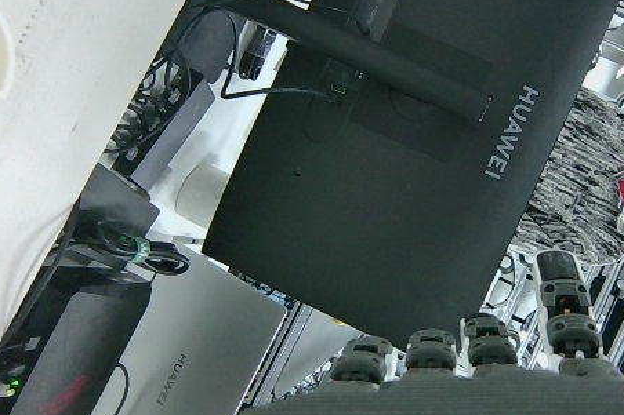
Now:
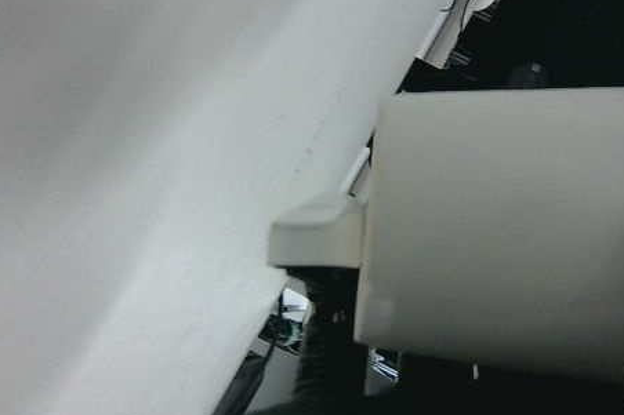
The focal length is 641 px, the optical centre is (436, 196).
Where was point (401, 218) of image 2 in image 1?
out of view
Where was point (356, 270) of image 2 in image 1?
out of view
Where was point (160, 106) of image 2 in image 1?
out of view
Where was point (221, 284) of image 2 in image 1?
out of view
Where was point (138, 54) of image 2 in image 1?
out of view
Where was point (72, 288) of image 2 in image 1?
out of view
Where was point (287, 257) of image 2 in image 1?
out of view
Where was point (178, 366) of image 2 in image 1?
out of view
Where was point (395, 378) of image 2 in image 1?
out of view
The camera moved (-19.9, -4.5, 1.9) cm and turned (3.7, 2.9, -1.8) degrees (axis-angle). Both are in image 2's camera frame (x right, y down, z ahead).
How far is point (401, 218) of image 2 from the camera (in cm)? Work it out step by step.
In image 1: out of view, so can't triangulate
Estimated depth ≈ 11.3 cm
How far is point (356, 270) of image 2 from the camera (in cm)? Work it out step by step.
In image 1: out of view, so can't triangulate
Estimated depth ≈ 13.1 cm
